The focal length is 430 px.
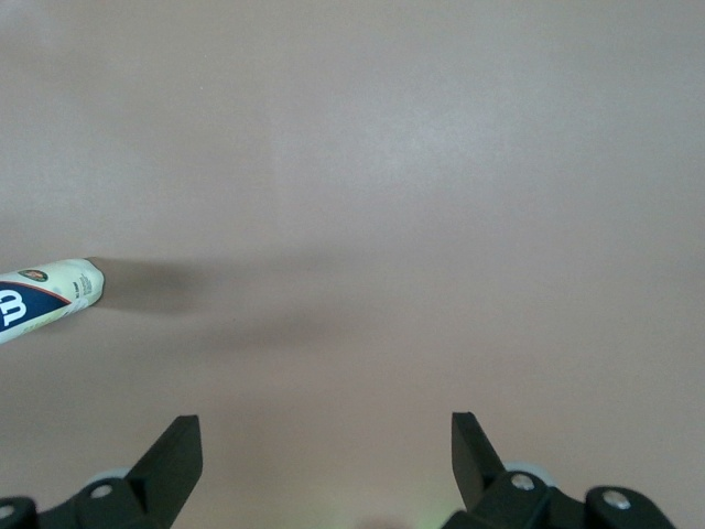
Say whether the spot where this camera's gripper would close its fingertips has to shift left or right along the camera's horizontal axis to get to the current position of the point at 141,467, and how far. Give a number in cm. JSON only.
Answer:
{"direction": "left", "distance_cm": 4.8}

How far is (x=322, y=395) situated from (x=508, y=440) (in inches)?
12.03

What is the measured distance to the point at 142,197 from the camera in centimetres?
60.9

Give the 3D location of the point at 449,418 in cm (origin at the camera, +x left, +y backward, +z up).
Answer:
(-15.0, -66.9, -23.9)

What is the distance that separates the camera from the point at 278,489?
69.0 cm

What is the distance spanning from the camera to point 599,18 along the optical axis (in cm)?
57.0

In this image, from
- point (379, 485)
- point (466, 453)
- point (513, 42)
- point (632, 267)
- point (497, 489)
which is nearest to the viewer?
point (497, 489)

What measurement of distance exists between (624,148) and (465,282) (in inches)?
11.50

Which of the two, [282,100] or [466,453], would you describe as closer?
[466,453]

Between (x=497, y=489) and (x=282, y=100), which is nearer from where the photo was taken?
(x=497, y=489)

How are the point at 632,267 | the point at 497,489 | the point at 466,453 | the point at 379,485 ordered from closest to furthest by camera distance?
1. the point at 497,489
2. the point at 466,453
3. the point at 632,267
4. the point at 379,485

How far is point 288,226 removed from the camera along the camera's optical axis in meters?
0.617

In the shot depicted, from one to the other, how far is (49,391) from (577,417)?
0.832 m

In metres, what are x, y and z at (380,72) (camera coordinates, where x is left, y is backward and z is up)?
(-0.035, -0.581, 0.265)

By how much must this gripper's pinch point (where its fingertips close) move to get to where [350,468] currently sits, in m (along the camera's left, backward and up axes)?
(-0.004, -0.520, -0.267)

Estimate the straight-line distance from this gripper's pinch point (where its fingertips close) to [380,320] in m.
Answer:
0.480

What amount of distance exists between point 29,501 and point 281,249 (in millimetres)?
525

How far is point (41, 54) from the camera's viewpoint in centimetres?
57.5

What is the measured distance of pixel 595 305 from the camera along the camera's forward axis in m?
0.638

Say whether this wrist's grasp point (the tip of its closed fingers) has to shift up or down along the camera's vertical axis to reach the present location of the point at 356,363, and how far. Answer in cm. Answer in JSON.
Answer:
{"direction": "down", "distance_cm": 8.8}

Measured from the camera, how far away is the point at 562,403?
66.5 centimetres

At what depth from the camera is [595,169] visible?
1.980 feet

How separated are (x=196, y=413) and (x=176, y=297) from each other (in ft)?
0.622

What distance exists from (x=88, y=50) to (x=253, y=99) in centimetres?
23.2

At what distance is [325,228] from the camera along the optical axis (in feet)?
2.024

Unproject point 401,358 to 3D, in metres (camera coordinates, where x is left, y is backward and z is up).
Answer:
(-0.071, -0.652, -0.141)

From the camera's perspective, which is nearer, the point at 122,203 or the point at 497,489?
the point at 497,489
